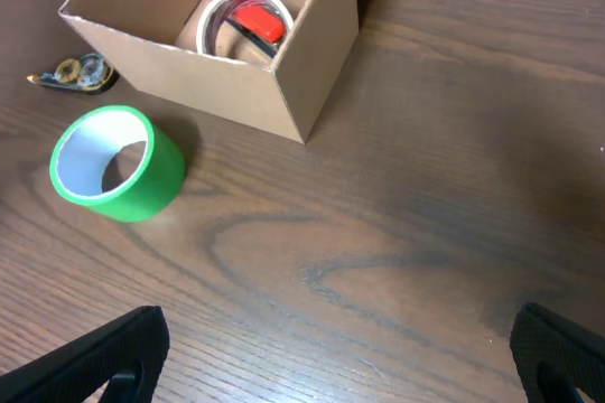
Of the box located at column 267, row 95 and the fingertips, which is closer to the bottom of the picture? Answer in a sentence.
The fingertips are nearer the bottom of the picture than the box located at column 267, row 95.
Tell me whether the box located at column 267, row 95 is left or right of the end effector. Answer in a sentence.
From the hand's current position, the box located at column 267, row 95 is to the left.
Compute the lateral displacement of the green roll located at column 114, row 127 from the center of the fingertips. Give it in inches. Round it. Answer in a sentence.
The side-to-side move that centers the gripper on the green roll located at column 114, row 127 is 8 in to the left.
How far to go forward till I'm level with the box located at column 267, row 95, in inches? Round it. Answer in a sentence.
Measured along the approach axis, the fingertips are short of the box located at column 267, row 95 by 8 in.
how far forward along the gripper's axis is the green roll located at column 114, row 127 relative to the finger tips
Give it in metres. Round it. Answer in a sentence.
The green roll located at column 114, row 127 lies ahead of the gripper tips, along the gripper axis, by 0.24 m.
